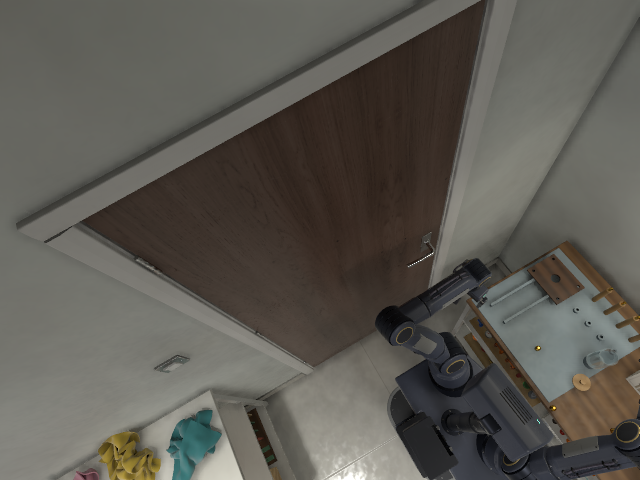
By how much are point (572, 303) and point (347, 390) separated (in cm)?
129.2

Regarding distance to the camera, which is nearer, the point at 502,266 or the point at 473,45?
the point at 473,45

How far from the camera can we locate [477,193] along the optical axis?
1.429m

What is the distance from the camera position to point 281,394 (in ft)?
7.934

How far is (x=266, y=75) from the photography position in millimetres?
609

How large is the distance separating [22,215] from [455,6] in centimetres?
74.6

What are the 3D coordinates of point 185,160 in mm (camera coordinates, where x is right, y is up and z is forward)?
(-215, 127, 649)

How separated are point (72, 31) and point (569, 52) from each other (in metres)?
1.041

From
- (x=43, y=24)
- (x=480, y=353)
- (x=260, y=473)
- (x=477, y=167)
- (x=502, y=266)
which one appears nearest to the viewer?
(x=43, y=24)

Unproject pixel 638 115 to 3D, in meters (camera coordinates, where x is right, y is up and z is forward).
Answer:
(0.891, 0.348, 1.136)

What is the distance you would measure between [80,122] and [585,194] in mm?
1606

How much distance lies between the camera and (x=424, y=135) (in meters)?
0.959

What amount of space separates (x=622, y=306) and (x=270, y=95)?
1.484 m

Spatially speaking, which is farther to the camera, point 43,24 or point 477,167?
point 477,167

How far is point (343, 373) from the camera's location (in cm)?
240.3

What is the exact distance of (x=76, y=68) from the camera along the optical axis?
0.474 m

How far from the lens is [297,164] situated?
0.816m

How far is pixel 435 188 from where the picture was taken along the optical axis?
122.8 cm

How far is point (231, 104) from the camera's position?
24.41 inches

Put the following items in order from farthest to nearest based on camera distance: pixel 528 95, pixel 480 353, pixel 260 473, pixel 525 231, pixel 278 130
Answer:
pixel 480 353, pixel 525 231, pixel 260 473, pixel 528 95, pixel 278 130

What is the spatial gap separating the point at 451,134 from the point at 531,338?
0.983 metres

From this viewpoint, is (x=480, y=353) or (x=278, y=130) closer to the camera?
(x=278, y=130)

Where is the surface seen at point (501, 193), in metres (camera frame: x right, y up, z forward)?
(0.694, 0.178, 1.552)
